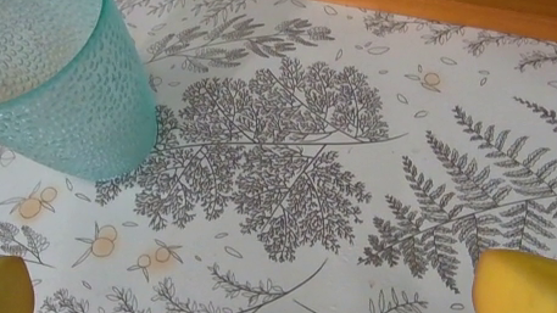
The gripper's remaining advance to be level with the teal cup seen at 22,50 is 0.138 m.
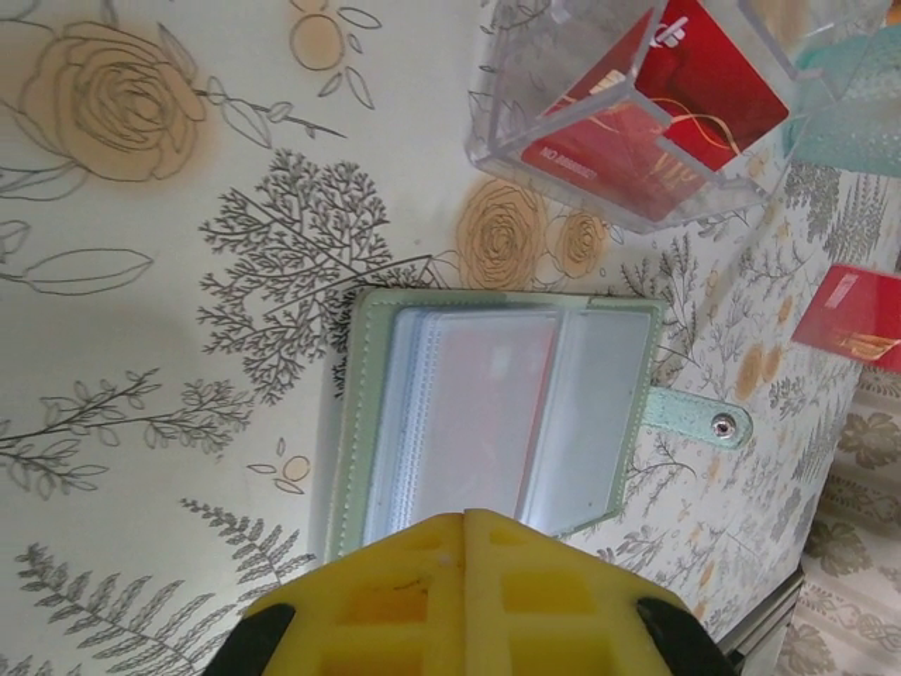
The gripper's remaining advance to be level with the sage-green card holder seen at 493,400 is 0.076 m.
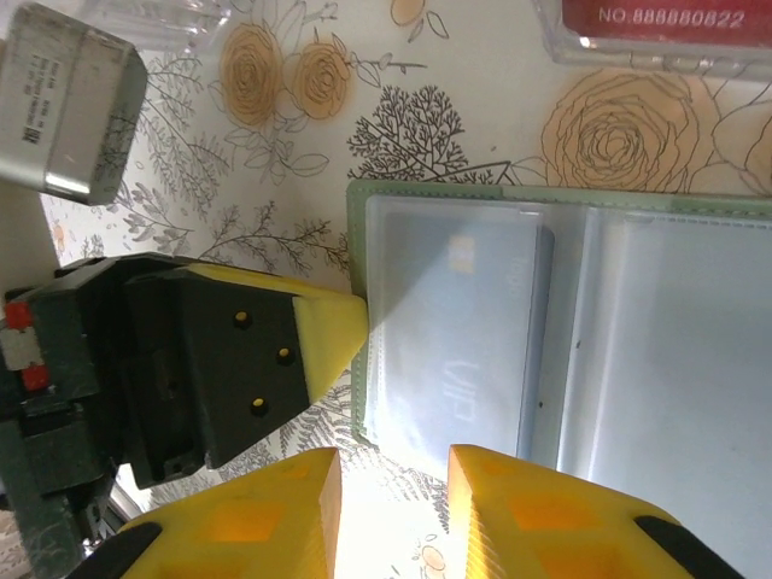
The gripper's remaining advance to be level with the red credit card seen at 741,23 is 0.032 m.
